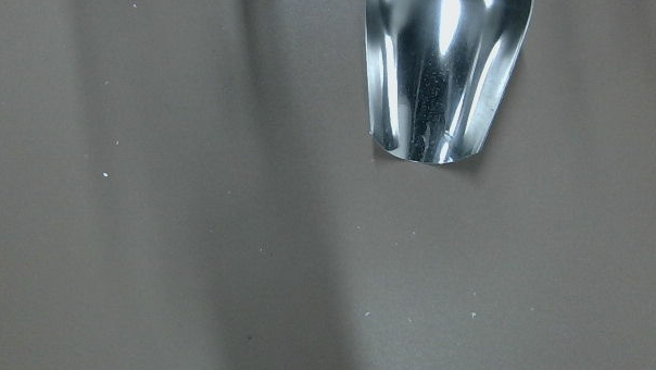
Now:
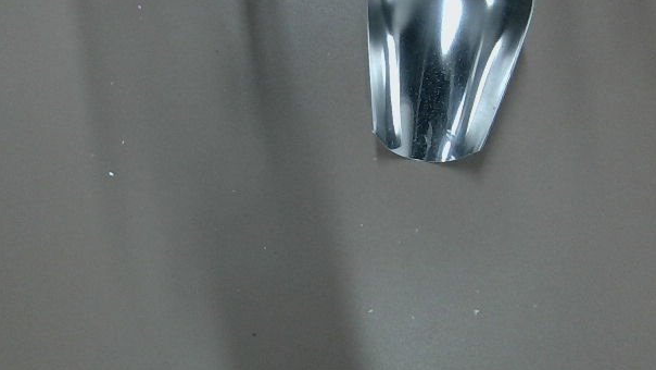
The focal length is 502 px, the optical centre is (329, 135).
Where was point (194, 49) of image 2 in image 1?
[190, 48]
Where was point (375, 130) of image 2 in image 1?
[372, 131]
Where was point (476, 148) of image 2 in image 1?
[474, 150]
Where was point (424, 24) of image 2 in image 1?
[422, 24]
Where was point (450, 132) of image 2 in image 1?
[448, 133]
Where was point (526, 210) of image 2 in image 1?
[524, 212]
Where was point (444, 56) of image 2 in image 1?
[442, 56]
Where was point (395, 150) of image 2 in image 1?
[393, 152]
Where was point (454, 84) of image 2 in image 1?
[452, 85]
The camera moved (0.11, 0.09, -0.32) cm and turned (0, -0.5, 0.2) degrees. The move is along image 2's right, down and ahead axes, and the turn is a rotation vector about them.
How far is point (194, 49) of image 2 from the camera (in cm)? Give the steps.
In image 1: (190, 48)
Lens distortion: small
Corrected for the turn = (190, 48) rotated by (0, 0.5, -0.2) degrees = (194, 49)
Shift in x = 194 − 194 = 0 px, too small to triangulate
Estimated depth ≈ 35.1 cm
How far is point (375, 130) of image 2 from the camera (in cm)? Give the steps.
In image 1: (372, 131)
Lens distortion: small
Corrected for the turn = (372, 131) rotated by (0, 0.5, -0.2) degrees = (376, 131)
Shift in x = 376 − 375 = 1 px, too small to triangulate
Estimated depth ≈ 32.4 cm
